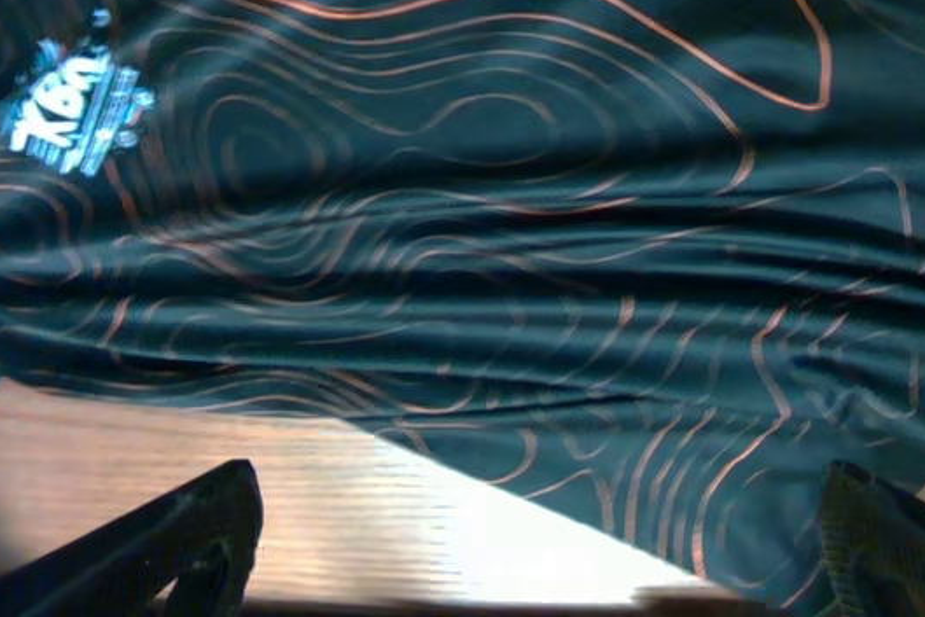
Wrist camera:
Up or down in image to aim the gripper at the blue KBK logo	Up
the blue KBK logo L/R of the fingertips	Left
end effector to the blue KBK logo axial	20 centimeters
